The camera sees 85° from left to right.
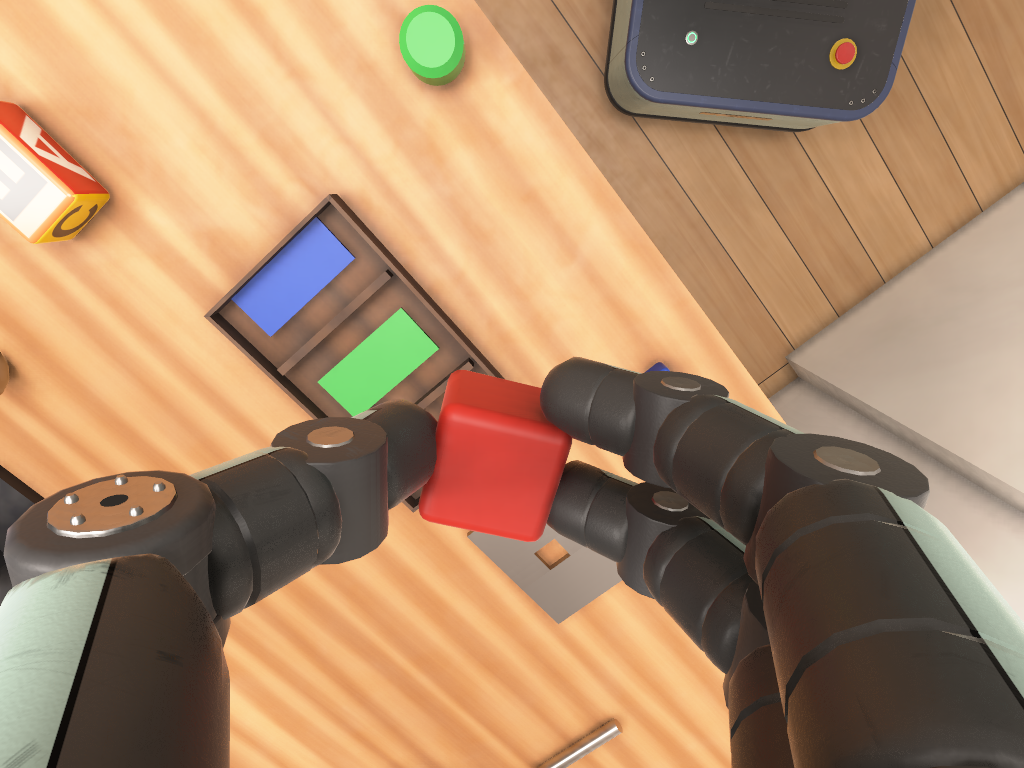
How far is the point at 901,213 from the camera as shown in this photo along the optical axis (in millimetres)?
1317

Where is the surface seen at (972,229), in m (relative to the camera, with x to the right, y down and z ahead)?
(1.075, -0.361, 1.299)

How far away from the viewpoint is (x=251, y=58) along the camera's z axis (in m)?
0.372

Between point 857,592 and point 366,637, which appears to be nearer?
point 857,592

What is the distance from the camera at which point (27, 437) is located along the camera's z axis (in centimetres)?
45.4

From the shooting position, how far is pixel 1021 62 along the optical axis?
4.001 ft

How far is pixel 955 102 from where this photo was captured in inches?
48.87

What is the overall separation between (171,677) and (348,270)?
14.84 inches

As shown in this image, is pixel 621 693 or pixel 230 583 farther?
pixel 621 693

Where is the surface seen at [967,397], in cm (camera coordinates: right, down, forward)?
(79.1, 2.3, 96.6)

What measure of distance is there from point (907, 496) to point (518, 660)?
53.6 centimetres

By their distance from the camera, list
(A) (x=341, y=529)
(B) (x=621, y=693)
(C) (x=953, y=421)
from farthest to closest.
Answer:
(C) (x=953, y=421)
(B) (x=621, y=693)
(A) (x=341, y=529)

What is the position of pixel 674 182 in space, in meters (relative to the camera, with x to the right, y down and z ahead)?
(0.373, -0.462, 1.276)

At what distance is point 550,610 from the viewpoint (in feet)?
1.716

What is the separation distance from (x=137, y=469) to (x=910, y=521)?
541 mm

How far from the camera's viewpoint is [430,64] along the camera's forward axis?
34.6 cm

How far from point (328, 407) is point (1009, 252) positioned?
4.639 feet

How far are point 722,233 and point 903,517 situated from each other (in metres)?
1.373

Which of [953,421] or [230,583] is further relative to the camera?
[953,421]

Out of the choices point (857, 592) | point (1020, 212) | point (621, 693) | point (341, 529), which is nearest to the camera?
point (857, 592)

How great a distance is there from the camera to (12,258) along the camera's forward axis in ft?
1.340

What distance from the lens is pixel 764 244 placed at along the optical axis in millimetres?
1330

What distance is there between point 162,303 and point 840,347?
135.8 cm
